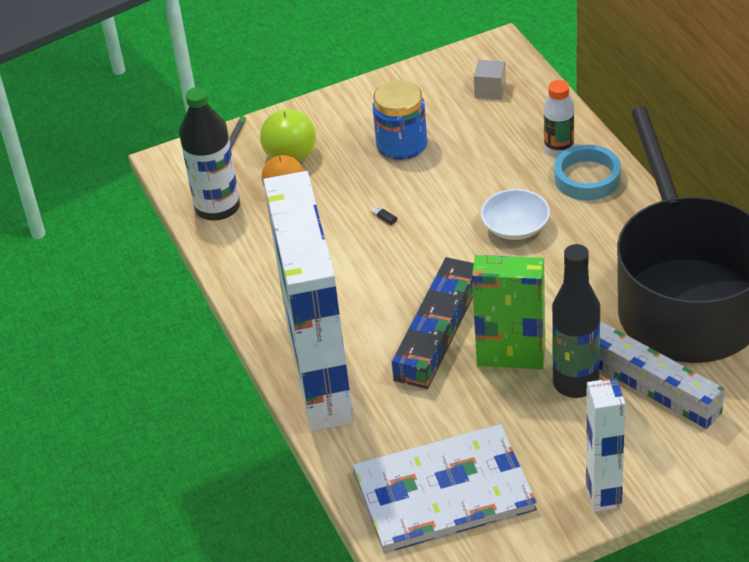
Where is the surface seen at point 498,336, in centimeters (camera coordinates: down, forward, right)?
(7.2, 227.3, 16.0)

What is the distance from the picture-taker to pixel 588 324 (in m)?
2.175

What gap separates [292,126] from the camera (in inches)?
101.97

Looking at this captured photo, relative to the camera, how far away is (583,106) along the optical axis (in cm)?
268.6

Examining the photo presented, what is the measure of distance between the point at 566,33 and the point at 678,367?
1785 millimetres

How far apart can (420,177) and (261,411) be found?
733mm

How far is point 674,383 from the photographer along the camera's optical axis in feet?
7.239

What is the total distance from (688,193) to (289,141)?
649mm

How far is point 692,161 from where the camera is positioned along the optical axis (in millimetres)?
2711

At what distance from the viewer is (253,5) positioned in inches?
159.63

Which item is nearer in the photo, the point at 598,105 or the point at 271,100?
the point at 598,105

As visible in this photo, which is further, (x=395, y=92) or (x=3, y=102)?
(x=3, y=102)

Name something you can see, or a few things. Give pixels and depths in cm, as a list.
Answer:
- cube [490, 80]: 269.0 cm

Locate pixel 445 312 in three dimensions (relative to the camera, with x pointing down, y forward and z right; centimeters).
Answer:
(4.2, 234.0, 9.4)

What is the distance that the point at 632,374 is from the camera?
225.2cm

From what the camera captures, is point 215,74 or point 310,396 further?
point 215,74

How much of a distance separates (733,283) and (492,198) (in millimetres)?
363

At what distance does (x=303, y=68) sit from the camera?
12.700 ft
